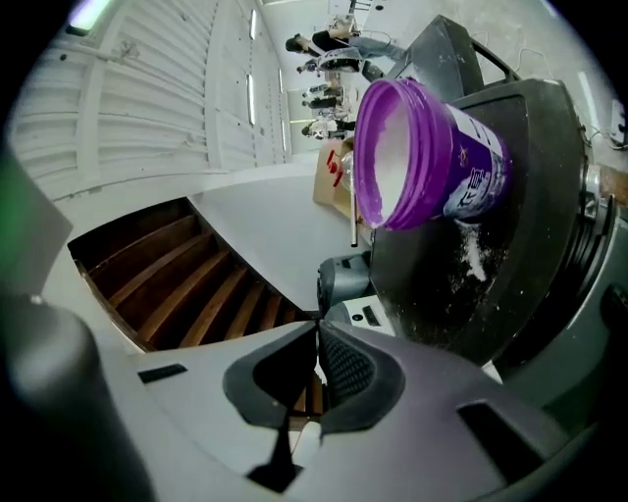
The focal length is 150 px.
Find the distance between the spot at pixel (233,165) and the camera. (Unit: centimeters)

227.1 cm

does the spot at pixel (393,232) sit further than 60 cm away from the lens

no

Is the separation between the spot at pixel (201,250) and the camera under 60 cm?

no

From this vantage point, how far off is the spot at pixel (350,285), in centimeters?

112.2 cm

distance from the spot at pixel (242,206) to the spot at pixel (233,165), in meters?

1.575 m

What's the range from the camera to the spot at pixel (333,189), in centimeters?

123.2 cm

